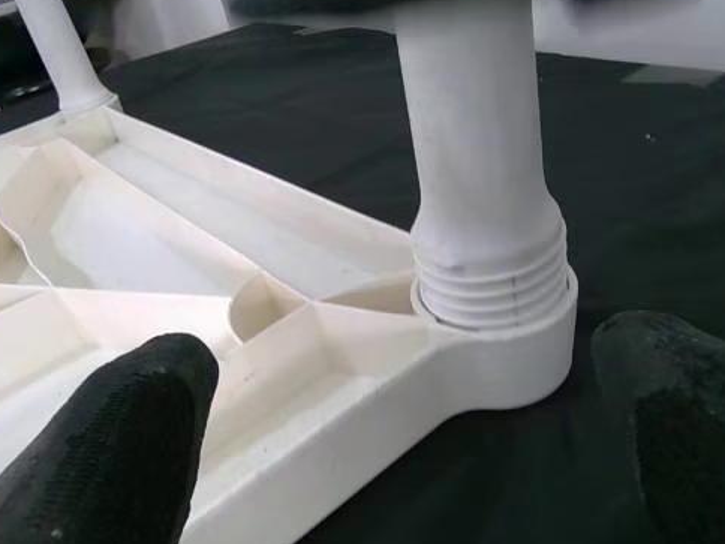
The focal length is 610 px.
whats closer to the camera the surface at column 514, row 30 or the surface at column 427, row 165 the surface at column 514, row 30
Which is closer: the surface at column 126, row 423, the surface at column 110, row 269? the surface at column 126, row 423
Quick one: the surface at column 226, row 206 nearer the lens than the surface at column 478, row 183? no
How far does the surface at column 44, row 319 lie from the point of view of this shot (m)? 0.264 m
